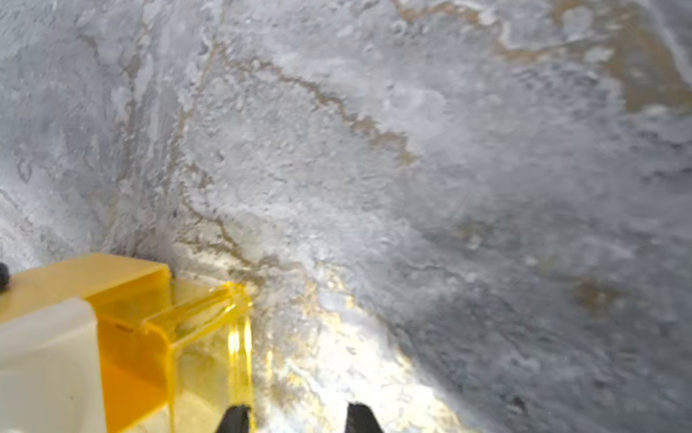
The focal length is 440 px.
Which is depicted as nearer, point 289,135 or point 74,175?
point 289,135

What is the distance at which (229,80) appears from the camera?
5.23 inches

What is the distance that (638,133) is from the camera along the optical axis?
8.7cm

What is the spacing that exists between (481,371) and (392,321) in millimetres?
22

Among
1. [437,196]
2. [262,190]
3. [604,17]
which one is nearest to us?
[604,17]

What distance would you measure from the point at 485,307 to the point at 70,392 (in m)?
0.107

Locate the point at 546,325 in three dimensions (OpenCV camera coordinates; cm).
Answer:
(4.1, 2.1, 10.0)

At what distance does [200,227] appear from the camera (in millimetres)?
147

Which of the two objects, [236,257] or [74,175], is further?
[74,175]

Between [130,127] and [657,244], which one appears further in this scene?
[130,127]

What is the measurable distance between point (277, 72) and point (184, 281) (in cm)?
7.7

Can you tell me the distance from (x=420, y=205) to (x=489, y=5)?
44mm

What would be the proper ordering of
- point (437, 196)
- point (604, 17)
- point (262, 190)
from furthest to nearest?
point (262, 190), point (437, 196), point (604, 17)

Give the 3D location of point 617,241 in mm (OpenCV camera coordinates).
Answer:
(51, 4, 91)

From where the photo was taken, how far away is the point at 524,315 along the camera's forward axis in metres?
0.102

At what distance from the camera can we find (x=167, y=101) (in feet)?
0.485

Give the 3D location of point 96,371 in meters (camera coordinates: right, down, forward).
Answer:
(-0.071, 0.040, 0.122)

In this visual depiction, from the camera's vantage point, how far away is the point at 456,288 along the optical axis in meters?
0.108

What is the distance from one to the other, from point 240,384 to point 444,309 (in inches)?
2.89

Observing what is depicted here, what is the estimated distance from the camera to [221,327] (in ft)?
0.469

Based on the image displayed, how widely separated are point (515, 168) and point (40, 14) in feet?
0.681

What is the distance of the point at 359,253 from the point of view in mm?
119

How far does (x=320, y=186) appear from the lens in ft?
0.400
